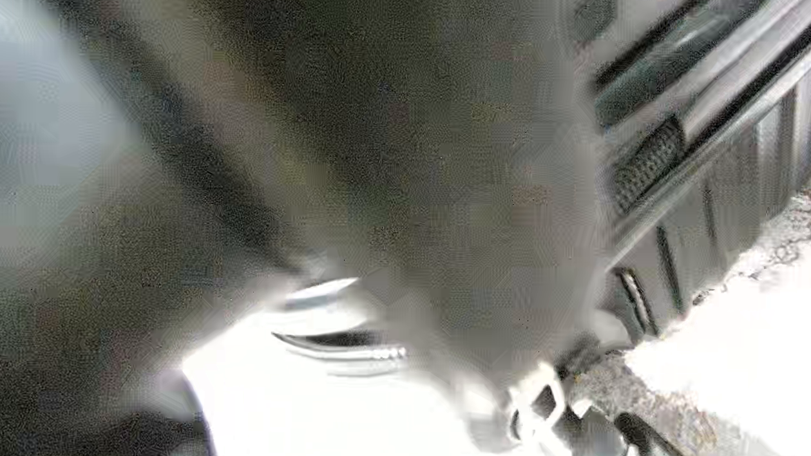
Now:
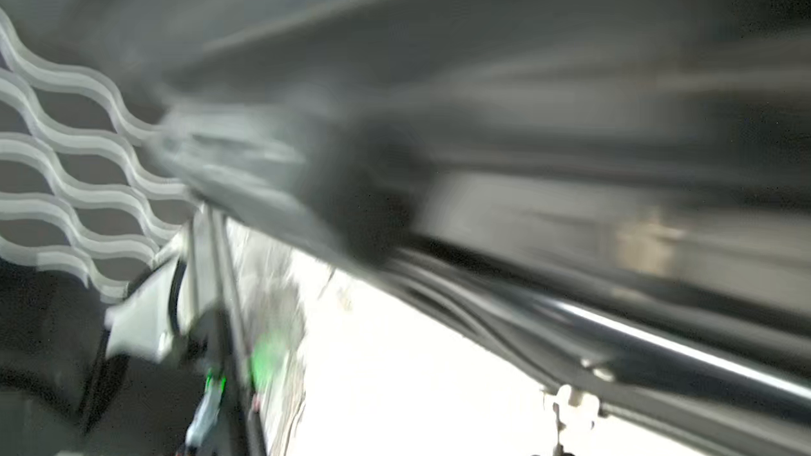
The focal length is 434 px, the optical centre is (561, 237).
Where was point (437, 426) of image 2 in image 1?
[281, 362]
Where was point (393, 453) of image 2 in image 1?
[242, 383]
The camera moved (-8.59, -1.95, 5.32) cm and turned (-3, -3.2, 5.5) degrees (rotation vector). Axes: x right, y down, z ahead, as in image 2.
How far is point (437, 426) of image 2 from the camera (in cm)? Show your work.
In image 1: (281, 362)
Lens distortion: small, but non-square pixels can throw off triangulation
Estimated depth ≈ 22.9 cm
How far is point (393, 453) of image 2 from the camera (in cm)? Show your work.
In image 1: (242, 383)
Lens distortion: small, but non-square pixels can throw off triangulation
Estimated depth ≈ 23.4 cm
